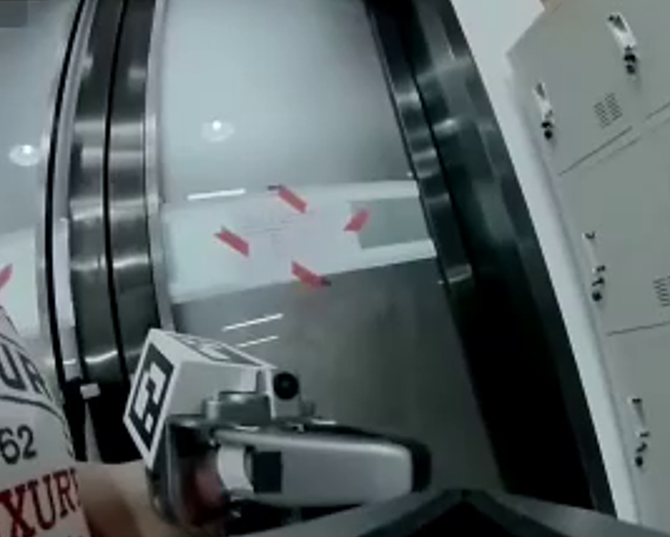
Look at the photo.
**Question:** Which one is closer to the lens, the spot at pixel (x=402, y=194) or the spot at pixel (x=598, y=94), in this image?
**Answer:** Going with the spot at pixel (x=598, y=94).

**Question:** Tell me how far into the scene the spot at pixel (x=495, y=31) sits, measured from the camera.
**Answer:** Depth: 43.4 inches.

**Question:** What's the range from the camera to the spot at pixel (x=473, y=287)?
**Answer:** Looks like 40.0 inches.

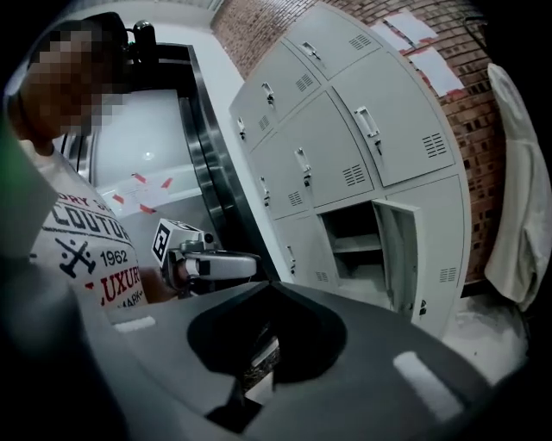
**Question:** Which one is closer to the lens, the spot at pixel (x=365, y=295) or the spot at pixel (x=374, y=124), in this image?
**Answer:** Going with the spot at pixel (x=374, y=124).

**Question:** Tell me how far into the scene the spot at pixel (x=218, y=167) sits, measured from the camera.
**Answer:** Depth: 28.4 inches.

**Question:** What's the range from the camera to the spot at pixel (x=322, y=203)?
**Answer:** Looks like 21.4 inches.

